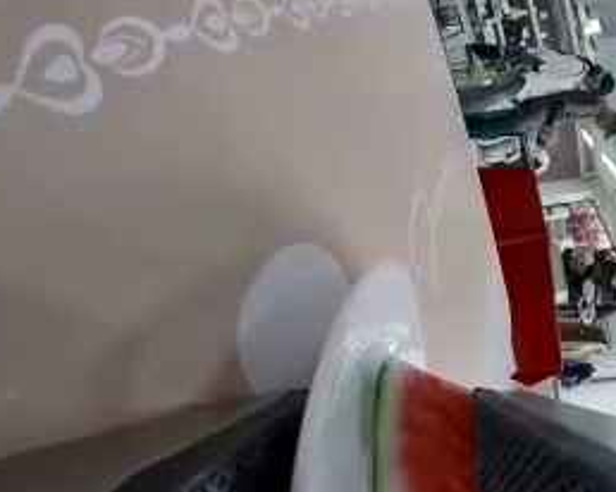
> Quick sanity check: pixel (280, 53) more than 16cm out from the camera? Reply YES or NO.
NO.
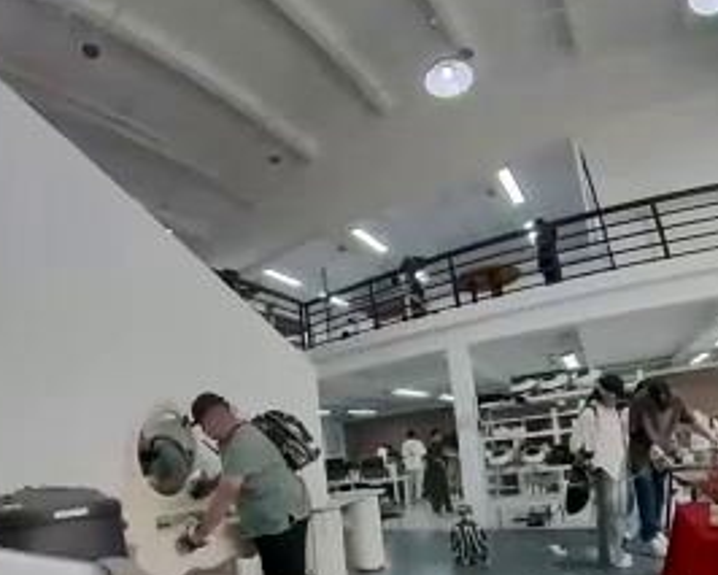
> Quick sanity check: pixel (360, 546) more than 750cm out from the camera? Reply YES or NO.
NO.
